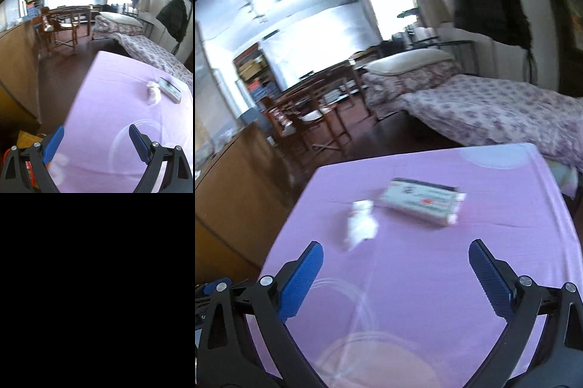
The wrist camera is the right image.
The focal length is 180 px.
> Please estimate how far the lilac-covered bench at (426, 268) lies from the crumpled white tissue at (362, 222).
Approximately 10.0 centimetres
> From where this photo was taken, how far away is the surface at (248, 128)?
Approximately 96.3 centimetres
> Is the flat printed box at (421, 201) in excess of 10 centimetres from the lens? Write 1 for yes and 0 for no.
1
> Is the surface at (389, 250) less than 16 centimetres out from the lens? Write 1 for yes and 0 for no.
0
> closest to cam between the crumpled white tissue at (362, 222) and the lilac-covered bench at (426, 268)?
The lilac-covered bench
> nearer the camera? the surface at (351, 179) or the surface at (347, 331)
The surface at (347, 331)
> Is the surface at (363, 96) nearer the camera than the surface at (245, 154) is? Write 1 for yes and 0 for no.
0
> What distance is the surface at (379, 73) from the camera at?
Approximately 116.0 centimetres
